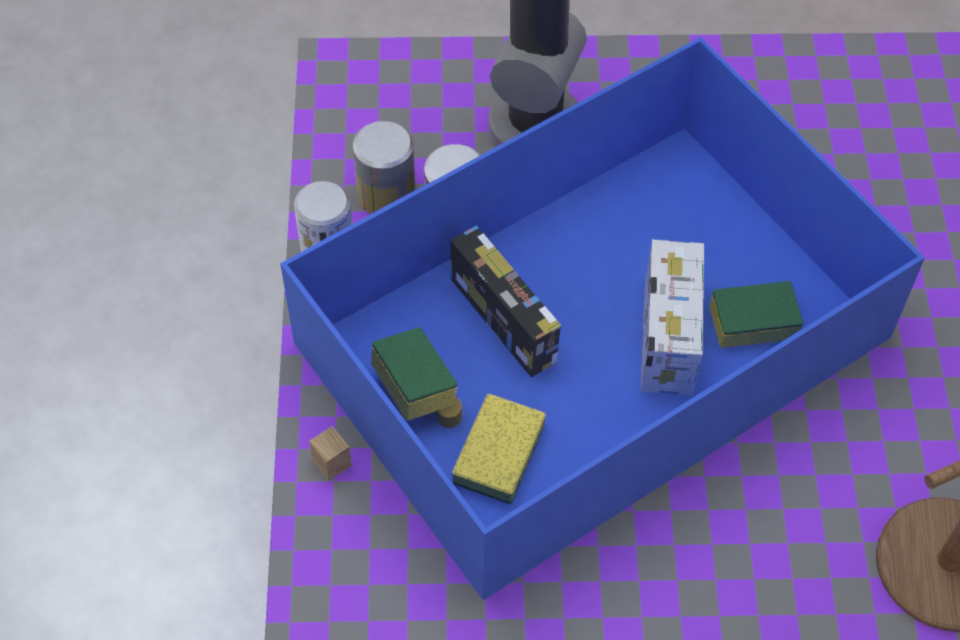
[request] What's the camera's distance to the surface at column 330, row 351?
A: 2.7 ft
B: 5.8 ft
[reply] B
[request] Checking: how far is the sponge near column 413, row 373 from my camera right now?
A: 12.5 ft
B: 18.1 ft
C: 8.6 ft
D: 6.0 ft
[reply] D
[request] Tell me how far it is between the sponge near column 413, row 373 and the cylinder near column 450, row 415.
A: 0.7 ft
B: 0.2 ft
C: 0.4 ft
[reply] B
[request] ok so the cylinder near column 450, row 415 and the surface at column 179, row 398, which one is further away from the camera in this shot
A: the cylinder near column 450, row 415
B: the surface at column 179, row 398
[reply] B
[request] the surface at column 26, row 237 vs the surface at column 479, row 339, which is further away
A: the surface at column 26, row 237
B: the surface at column 479, row 339
[reply] A
[request] How far off is the surface at column 293, row 233 from whoever took this picture?
A: 29.6 ft
B: 6.6 ft
C: 14.0 ft
D: 62.7 ft
[reply] B
[request] If I'm looking through this camera, how far away is the surface at column 606, row 204?
A: 6.7 ft
B: 14.4 ft
[reply] A
